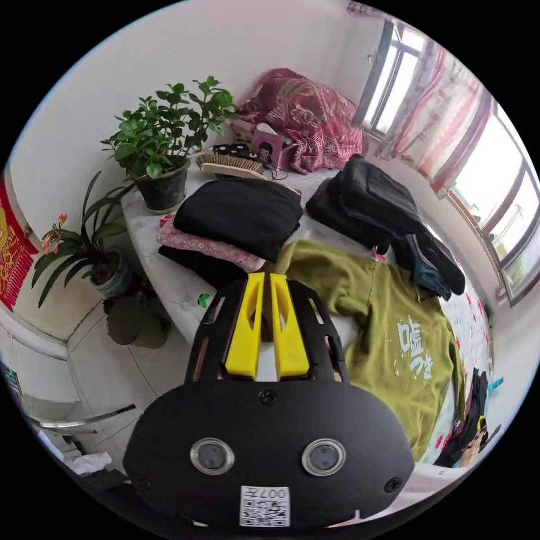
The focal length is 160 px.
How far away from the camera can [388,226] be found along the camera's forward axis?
0.511 meters

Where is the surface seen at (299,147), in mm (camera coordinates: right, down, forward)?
(153, -738, 735)

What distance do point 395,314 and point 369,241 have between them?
31.1 cm

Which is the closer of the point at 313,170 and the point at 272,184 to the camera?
the point at 272,184

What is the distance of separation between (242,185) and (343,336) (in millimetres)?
503

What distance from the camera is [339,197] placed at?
570 millimetres

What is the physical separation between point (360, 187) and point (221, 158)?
0.680m

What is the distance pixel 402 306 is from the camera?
0.492 meters

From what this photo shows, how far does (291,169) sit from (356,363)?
1.085 m

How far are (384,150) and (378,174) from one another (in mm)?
1260

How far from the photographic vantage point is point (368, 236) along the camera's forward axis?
571 millimetres

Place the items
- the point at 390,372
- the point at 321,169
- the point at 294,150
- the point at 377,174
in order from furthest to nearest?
the point at 321,169
the point at 294,150
the point at 377,174
the point at 390,372

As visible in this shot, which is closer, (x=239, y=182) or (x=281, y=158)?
(x=239, y=182)

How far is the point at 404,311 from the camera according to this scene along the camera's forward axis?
0.483 m

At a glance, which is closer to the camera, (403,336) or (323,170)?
(403,336)

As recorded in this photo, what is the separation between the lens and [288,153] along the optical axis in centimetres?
76.9

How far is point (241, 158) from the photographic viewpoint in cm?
67.7

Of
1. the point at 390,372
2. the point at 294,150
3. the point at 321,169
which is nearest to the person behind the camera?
the point at 390,372

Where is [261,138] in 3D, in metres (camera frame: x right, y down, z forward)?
(-0.070, -0.800, 0.727)

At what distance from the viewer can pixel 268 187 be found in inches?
15.29

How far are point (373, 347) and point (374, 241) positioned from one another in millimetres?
419

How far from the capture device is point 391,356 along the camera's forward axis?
0.379m

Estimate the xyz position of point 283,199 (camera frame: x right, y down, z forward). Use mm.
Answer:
(27, -190, 374)
